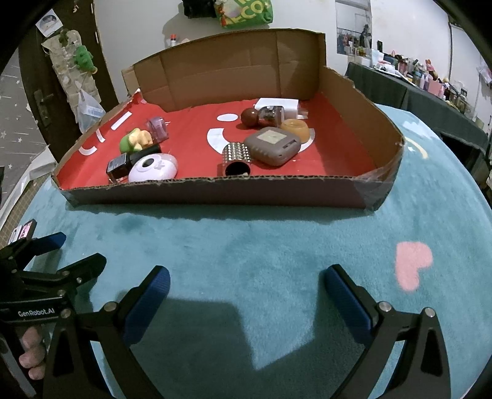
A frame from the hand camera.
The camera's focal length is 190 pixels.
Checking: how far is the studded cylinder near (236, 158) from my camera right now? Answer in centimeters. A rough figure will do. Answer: Looks like 15 centimeters.
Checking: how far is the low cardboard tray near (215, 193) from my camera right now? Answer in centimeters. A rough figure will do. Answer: Looks like 13 centimeters.
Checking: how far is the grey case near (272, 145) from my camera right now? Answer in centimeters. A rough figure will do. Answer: Looks like 16 centimeters.
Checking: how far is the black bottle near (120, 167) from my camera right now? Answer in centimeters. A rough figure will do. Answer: Looks like 18 centimeters.
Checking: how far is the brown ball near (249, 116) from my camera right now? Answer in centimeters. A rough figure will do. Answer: Looks like 22 centimeters.
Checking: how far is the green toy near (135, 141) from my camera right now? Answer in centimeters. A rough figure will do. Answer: Looks like 20 centimeters.
